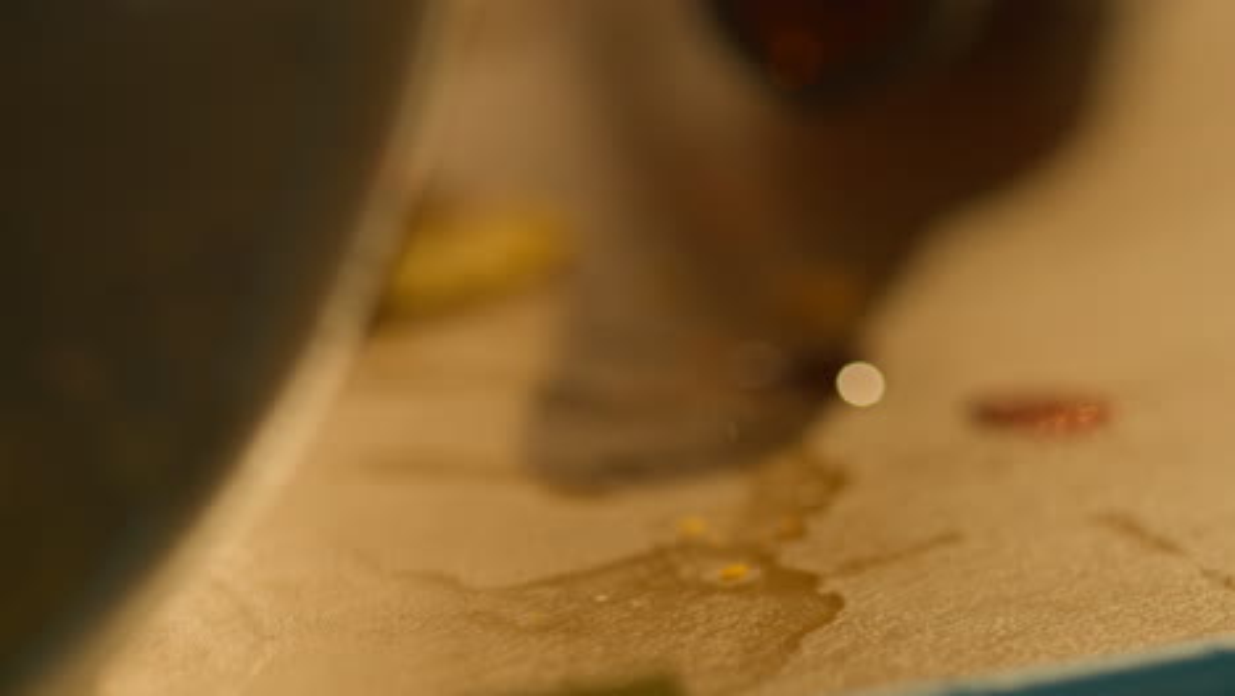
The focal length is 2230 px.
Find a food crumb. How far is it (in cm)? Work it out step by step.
Location: (1043, 415)
Opposite edges: (972, 412), (1109, 415)
Size in pixels = √((1109 - 972)² + (415 - 412)²) = 137 px
Actual size ≈ 1.1 cm
Distance = focal length × actual size / size in pixels = 2230 × 1.1 / 137 = 17.9 cm
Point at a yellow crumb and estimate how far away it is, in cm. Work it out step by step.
Location: (473, 257)
Opposite edges: (386, 288), (566, 225)
Size in pixels = √((566 - 386)² + (288 - 225)²) = 191 px
Actual size ≈ 2.1 cm
Distance = focal length × actual size / size in pixels = 2230 × 2.1 / 191 = 24.5 cm
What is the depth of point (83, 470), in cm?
11.8
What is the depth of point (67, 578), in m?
0.12
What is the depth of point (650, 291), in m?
0.24
